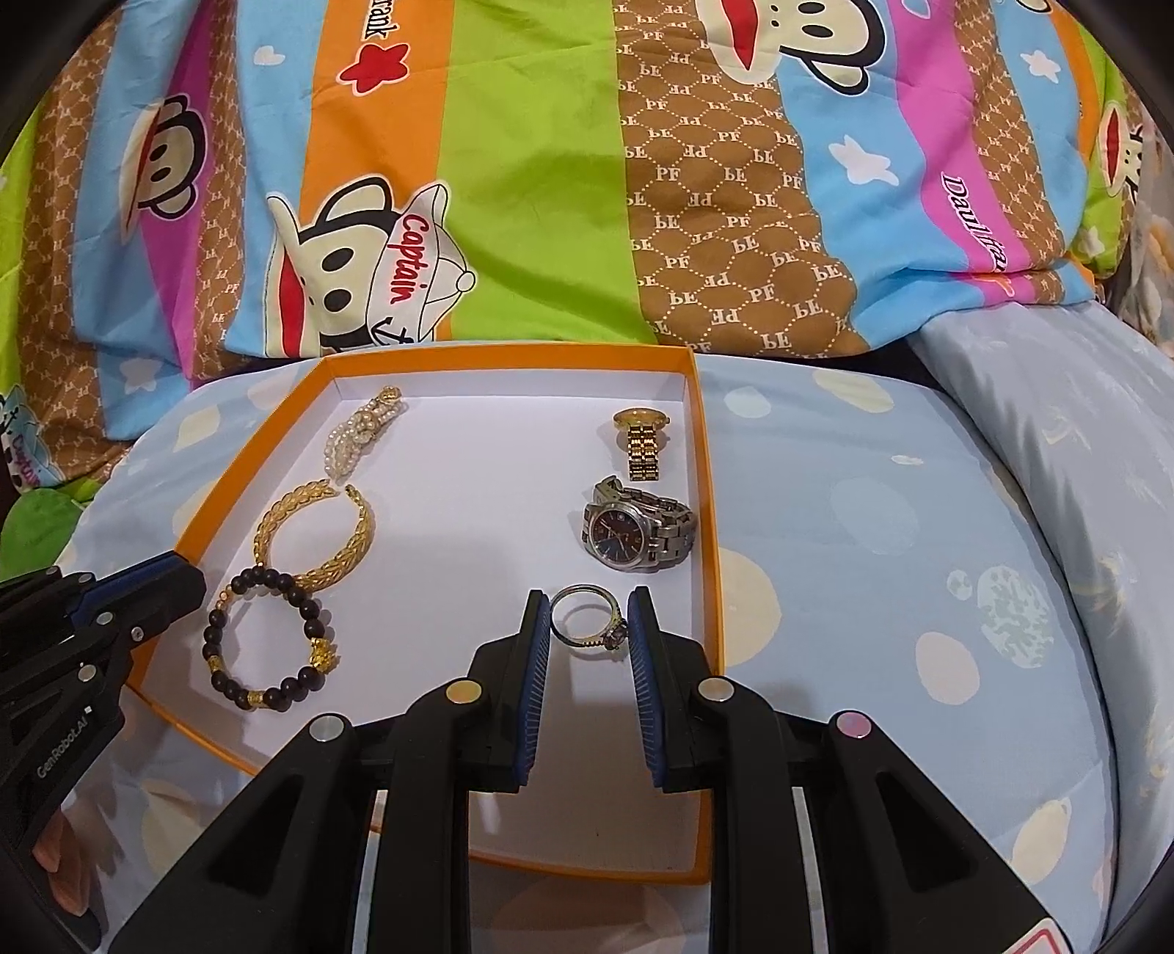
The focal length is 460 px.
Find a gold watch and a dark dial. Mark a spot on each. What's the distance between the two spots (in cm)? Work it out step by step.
Gold watch: at (642, 425), depth ≈ 18.7 cm
Dark dial: at (617, 538), depth ≈ 15.4 cm
Difference in the image plane ≈ 4.5 cm
Depth difference = 18.7 - 15.4 = 3.3 cm
Straight-line distance = √(difference in the image plane² + depth difference²) = √(4.5² + 3.3²) = 5.6 cm
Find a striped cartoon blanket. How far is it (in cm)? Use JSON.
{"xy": [588, 203], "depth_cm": 28.7}
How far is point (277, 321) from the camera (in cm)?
33.0
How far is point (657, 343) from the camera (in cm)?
29.1
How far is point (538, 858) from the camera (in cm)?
9.2
